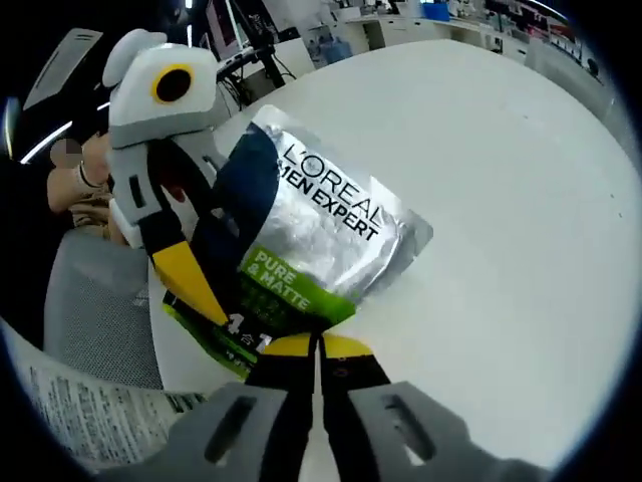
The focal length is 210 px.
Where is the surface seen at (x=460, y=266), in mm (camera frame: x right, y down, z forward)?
(96, 18, 120)

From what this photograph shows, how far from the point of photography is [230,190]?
10.1cm

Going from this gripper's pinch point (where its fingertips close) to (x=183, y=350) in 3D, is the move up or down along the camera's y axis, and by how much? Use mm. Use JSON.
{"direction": "down", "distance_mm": 55}

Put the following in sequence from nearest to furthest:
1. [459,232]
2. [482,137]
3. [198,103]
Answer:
[198,103] < [459,232] < [482,137]

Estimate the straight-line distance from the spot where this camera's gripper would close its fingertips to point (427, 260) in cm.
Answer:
7.5

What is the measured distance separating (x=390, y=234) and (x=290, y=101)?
0.358 metres

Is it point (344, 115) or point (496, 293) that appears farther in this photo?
point (344, 115)

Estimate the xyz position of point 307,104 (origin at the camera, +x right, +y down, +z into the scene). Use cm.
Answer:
(-2.0, -22.7, 30.1)

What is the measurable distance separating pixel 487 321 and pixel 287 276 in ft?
0.421

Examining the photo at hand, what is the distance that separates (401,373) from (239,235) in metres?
0.123

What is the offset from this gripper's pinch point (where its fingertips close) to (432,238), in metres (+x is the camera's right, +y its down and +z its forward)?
(0.070, -0.057, 0.009)

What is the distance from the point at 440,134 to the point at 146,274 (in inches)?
17.55

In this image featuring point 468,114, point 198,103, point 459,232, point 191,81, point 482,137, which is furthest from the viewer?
point 468,114

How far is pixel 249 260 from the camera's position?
0.103 m

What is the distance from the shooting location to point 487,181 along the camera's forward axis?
0.139 meters

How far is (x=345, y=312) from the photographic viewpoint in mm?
107

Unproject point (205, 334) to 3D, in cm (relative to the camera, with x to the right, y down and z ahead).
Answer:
(-6.9, 5.7, 10.5)

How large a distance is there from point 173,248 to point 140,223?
2.4 centimetres

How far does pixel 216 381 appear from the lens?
0.134m

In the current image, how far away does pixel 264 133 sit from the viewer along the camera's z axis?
9.8 cm

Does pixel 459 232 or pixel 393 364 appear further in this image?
pixel 459 232

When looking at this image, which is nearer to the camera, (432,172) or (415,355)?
(415,355)

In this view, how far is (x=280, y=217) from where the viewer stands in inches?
3.96

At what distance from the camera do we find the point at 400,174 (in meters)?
0.172

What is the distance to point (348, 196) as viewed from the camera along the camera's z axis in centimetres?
10.1

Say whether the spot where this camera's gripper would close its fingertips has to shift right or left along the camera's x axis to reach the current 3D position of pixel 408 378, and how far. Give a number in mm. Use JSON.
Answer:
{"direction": "right", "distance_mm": 43}

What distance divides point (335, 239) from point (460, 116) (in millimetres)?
242
